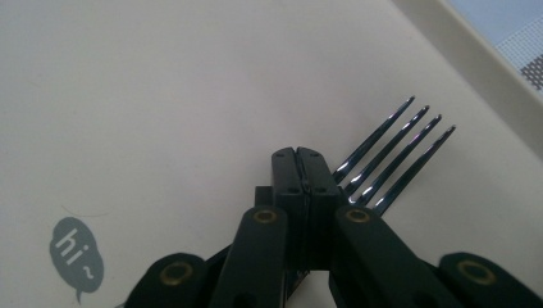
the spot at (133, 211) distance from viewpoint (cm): 11.7
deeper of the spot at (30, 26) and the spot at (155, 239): spot at (30, 26)
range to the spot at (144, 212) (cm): 11.7
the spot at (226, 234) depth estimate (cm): 11.2
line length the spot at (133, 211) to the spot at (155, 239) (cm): 1.6
